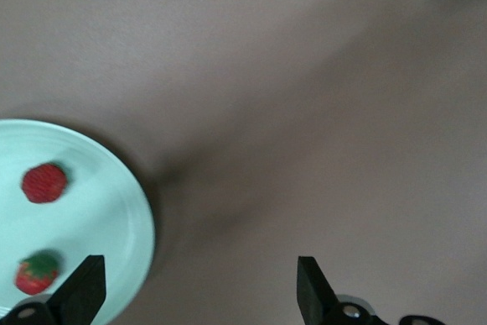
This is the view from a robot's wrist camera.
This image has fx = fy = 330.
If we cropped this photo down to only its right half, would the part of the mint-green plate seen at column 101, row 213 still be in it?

no

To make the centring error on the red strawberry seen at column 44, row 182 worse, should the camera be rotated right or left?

right

